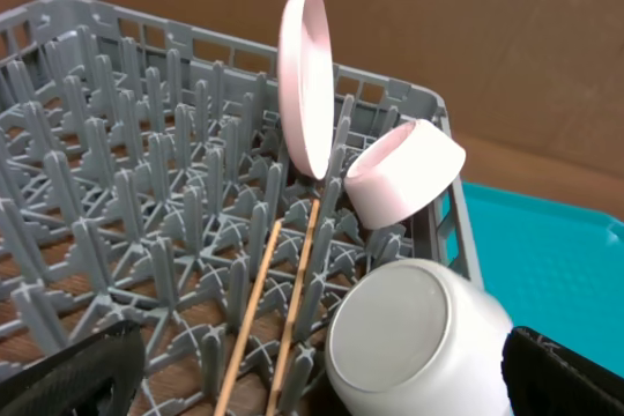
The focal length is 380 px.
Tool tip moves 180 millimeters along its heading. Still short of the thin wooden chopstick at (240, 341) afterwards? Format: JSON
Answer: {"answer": false}
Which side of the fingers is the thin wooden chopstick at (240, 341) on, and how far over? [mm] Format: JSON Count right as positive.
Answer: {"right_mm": -62}
